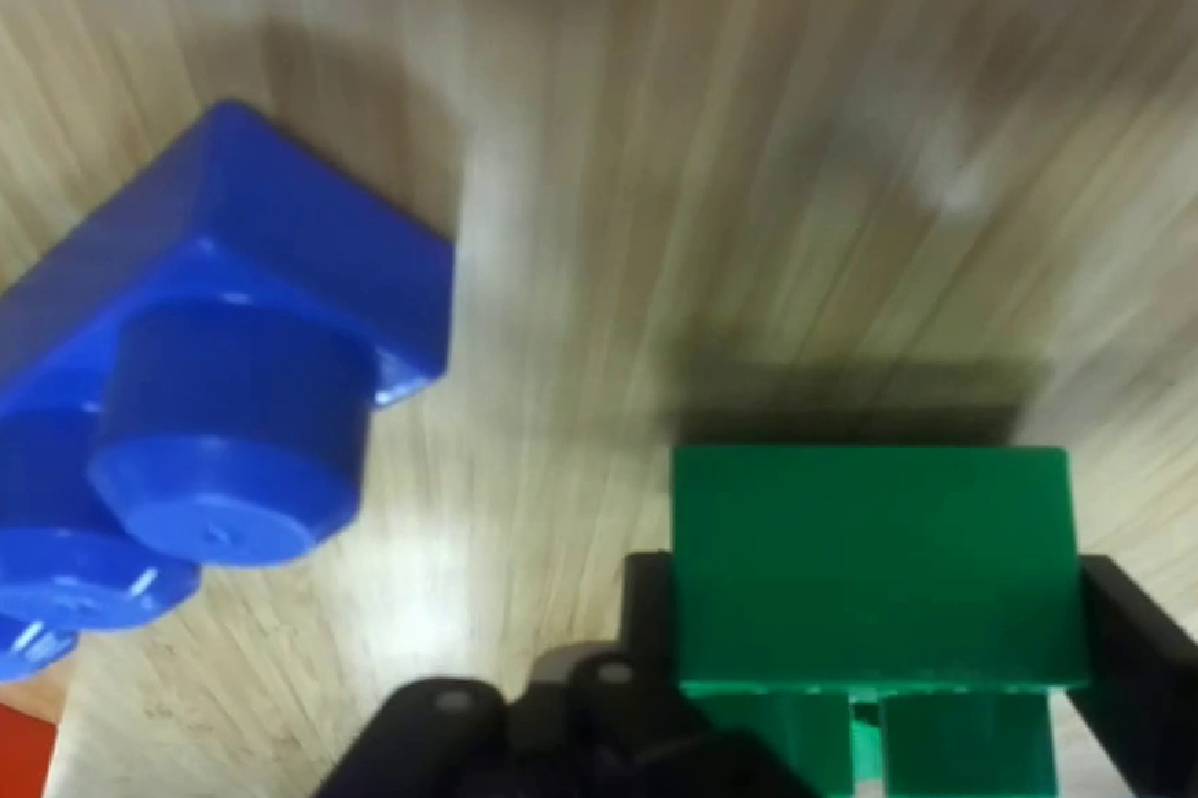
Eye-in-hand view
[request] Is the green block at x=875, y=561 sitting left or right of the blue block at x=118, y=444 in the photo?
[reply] right
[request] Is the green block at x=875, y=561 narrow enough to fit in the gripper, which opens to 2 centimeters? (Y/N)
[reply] N
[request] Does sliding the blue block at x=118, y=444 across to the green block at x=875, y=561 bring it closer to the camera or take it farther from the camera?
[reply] farther
